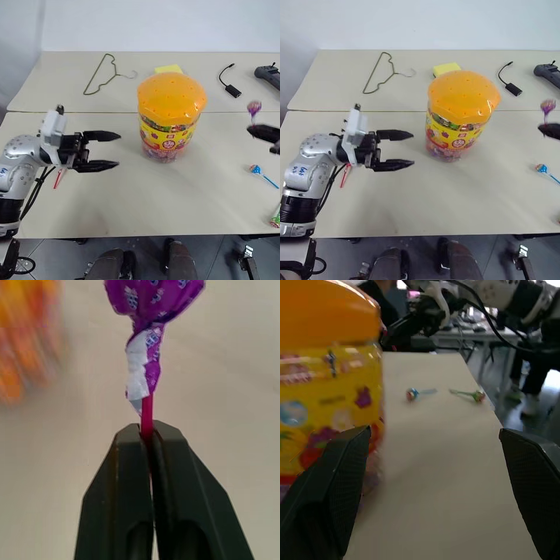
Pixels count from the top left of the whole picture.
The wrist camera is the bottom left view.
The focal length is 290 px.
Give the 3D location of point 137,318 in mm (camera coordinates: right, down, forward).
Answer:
(-1, -34, 94)

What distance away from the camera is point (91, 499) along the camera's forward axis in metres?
0.07

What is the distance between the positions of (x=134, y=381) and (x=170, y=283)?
3.3cm

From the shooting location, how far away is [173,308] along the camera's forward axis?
93mm

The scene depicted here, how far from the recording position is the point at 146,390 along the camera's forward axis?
0.09 meters

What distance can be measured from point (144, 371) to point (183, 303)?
0.087ft

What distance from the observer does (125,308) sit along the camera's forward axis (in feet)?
0.31

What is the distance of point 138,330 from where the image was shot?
94 mm

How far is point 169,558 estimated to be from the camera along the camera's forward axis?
64mm

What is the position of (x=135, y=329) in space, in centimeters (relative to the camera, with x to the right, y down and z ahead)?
(-0.2, -3.1, 9.5)

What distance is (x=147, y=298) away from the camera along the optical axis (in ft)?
0.30

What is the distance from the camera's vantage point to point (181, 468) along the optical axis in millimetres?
69

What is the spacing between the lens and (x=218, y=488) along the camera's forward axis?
0.227ft

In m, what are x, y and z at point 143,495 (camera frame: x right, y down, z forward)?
(0.001, 0.016, 0.062)
